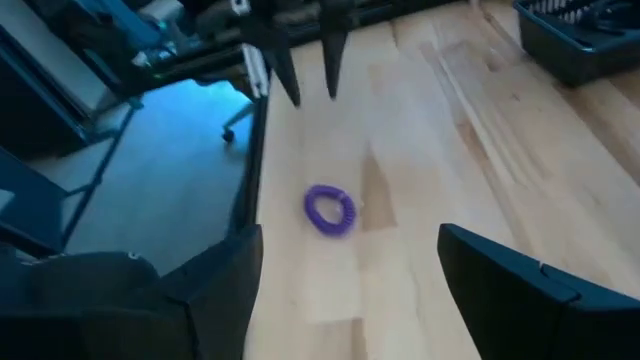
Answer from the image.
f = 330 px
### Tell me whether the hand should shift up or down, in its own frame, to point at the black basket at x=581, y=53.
up

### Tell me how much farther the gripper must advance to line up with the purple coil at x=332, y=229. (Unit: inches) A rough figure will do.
around 6 in

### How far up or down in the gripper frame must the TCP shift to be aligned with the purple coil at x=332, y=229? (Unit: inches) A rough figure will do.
down 3 in

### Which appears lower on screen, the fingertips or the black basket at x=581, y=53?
the fingertips

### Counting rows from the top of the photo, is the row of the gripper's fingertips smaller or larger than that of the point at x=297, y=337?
smaller

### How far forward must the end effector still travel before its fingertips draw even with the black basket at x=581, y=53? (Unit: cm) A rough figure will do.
around 20 cm

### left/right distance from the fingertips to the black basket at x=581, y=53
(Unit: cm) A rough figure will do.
right 21 cm

